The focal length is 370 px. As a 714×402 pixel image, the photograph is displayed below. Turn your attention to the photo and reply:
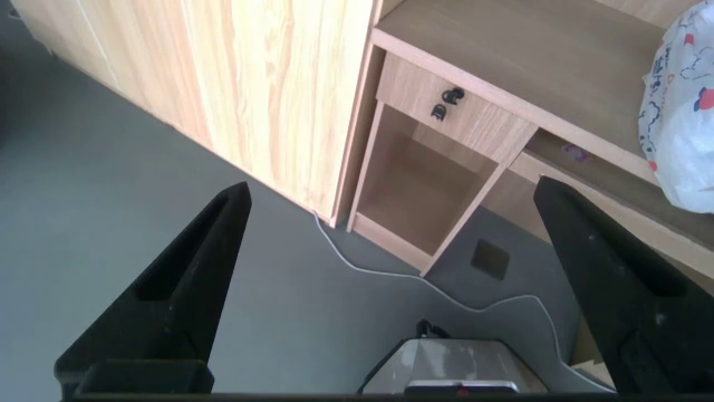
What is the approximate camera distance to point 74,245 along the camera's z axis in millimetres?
1054

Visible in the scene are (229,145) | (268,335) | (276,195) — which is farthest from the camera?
(276,195)

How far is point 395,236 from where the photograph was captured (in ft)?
3.532

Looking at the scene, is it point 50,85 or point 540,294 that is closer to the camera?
point 540,294

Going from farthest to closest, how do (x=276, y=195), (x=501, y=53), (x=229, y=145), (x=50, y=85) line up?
(x=50, y=85) → (x=276, y=195) → (x=229, y=145) → (x=501, y=53)

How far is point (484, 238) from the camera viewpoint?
126.9 cm

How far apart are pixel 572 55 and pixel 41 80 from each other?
5.742ft

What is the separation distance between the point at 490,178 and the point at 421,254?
39.3 cm

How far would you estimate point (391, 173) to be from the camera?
1189mm

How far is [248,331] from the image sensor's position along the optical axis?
991 mm

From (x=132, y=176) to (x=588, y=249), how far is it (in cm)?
136.9

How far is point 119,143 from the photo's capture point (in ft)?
4.169

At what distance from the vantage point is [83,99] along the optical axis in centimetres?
135.3

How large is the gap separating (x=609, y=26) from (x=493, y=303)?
2.593ft

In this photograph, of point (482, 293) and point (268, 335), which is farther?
point (482, 293)

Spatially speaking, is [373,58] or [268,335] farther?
[268,335]

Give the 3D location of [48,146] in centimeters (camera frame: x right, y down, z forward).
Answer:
(-102.9, -20.4, 122.4)

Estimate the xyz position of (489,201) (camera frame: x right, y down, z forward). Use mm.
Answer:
(487, -20, 1312)

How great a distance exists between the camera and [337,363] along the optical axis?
98.1 centimetres

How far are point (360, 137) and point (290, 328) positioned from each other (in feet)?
1.817

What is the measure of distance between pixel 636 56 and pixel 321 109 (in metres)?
0.647

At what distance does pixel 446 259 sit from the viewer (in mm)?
1202

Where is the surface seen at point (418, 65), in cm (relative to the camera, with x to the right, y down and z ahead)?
(11.0, -24.1, 61.8)
